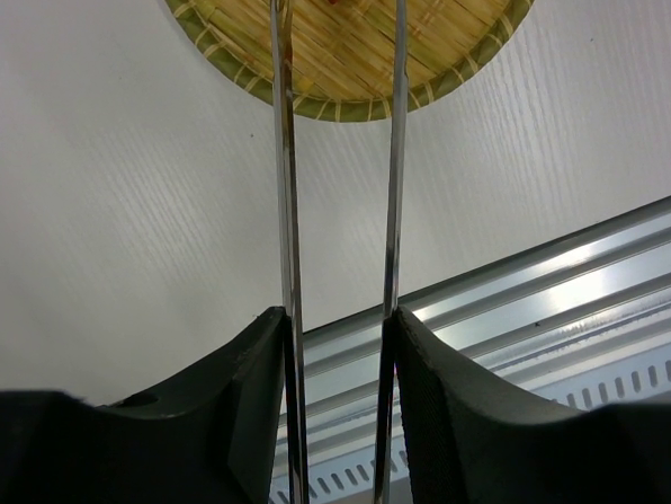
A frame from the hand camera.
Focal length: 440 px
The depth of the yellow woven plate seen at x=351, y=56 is 20.8 cm.
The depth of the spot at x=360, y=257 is 25.9 cm.
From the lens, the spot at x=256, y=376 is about 9.6 cm away.
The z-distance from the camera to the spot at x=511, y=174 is 24.2 cm.
